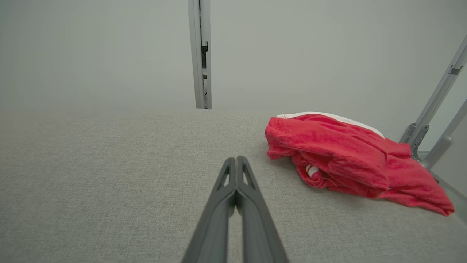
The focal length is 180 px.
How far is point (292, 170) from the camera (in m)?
0.271
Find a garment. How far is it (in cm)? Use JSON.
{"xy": [350, 157], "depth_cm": 20.0}
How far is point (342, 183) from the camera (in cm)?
22.6
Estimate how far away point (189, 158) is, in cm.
27.5
